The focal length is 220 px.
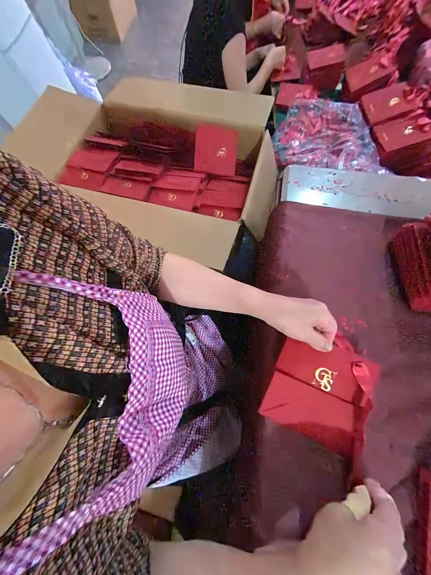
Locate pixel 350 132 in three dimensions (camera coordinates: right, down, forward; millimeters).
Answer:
(481, -553, 773)

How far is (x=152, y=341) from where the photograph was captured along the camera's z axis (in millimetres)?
243

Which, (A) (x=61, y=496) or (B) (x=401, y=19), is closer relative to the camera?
(A) (x=61, y=496)

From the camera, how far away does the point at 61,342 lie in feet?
0.523

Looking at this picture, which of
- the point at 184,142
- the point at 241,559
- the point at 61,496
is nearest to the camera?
the point at 61,496

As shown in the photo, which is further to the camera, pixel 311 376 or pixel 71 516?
pixel 311 376

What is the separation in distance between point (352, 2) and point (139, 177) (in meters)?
1.585

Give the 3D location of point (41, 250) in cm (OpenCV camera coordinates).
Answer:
(-13.8, -2.9, 17.2)

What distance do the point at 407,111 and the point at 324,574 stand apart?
1.153 meters

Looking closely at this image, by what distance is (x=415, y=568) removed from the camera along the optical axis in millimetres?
255

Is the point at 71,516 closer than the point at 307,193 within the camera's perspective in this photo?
Yes

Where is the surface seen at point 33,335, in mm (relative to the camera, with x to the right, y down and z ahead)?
(-123, 32, 146)

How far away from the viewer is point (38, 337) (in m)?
0.148

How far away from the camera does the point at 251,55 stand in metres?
1.003

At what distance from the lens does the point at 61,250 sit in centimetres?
18.6

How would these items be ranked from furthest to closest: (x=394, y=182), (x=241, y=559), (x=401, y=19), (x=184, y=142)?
(x=401, y=19) > (x=184, y=142) > (x=394, y=182) > (x=241, y=559)

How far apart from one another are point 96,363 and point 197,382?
1.035 ft

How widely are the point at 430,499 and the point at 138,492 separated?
0.369 metres

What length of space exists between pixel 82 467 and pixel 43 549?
4.3 centimetres

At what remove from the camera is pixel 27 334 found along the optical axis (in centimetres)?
14.4

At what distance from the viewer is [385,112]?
75.7 cm

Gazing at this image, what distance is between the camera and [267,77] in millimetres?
974

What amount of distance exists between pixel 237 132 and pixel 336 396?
802 mm
